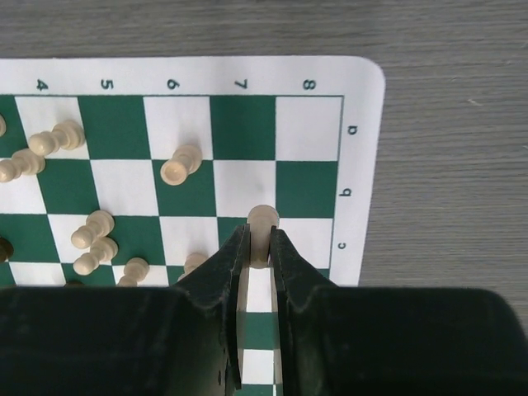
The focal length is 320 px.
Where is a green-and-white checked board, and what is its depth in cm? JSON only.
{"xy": [285, 127], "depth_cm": 18.3}
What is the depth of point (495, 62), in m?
0.17
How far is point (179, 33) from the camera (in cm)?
16.8
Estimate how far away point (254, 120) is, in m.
0.18
